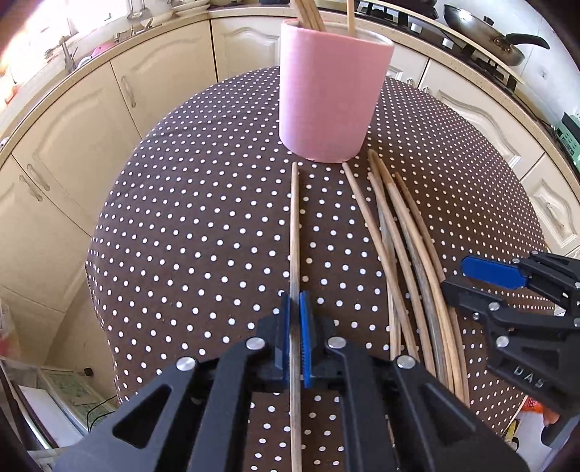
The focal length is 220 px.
Q: Estimate how far from the lens pixel (252, 285) is. Use centimeters. Return JSON.
A: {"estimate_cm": 13}
Q: Please report how much more distance separates the camera from pixel (165, 176) than from pixel (198, 308). Use centimeters. Return JSON.
A: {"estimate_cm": 4}
Q: Please tell me the depth of pixel (335, 290) as seen from the camera. Use centimeters. Return JSON.
A: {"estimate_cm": 13}
Q: is pixel (409, 265) closer than 8 centimetres to the camera
Return JSON.
A: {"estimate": false}
Q: Quick one: depth of pixel (442, 283)? Use centimeters. Return JSON.
A: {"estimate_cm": 13}
Q: Does pixel (203, 234) fall at a range of less than 28 centimetres from the camera? Return JSON.
A: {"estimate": true}
Q: Measure how far pixel (409, 265) and pixel (203, 234) are from each other. Use centimeters. Return JSON.
A: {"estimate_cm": 14}
